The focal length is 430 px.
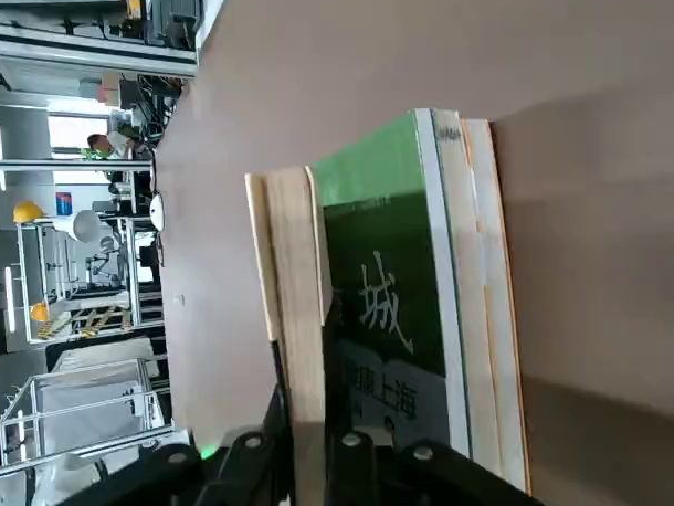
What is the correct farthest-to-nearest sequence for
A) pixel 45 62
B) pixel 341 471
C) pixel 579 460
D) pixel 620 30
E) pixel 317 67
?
1. pixel 45 62
2. pixel 317 67
3. pixel 579 460
4. pixel 620 30
5. pixel 341 471

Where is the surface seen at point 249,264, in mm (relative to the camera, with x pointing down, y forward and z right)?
(16, 600, -123)

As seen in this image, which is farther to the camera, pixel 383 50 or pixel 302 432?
pixel 383 50

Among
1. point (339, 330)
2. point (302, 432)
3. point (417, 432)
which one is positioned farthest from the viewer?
point (339, 330)

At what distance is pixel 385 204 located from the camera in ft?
0.672

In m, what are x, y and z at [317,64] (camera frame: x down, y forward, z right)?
(-0.163, 0.369, -0.017)

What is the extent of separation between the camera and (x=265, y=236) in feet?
0.414

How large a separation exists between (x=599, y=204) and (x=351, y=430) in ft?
0.406

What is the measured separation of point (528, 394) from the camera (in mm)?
191

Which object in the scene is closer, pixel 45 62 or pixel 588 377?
pixel 588 377

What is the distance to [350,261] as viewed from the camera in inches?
9.72

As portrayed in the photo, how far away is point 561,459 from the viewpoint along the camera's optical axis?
17.9 centimetres

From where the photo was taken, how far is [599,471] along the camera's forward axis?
0.166 metres

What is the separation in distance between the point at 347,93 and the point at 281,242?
23.3cm

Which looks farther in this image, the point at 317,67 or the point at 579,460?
the point at 317,67

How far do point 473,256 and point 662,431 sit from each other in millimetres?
89

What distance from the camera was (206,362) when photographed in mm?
986

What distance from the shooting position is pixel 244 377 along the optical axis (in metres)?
0.669

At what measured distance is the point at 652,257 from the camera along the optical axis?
145 millimetres

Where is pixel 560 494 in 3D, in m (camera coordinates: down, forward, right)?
(0.103, 0.181, 0.095)

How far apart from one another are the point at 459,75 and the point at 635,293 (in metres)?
0.133

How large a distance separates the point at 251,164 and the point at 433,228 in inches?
17.06

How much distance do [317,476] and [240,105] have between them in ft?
1.821
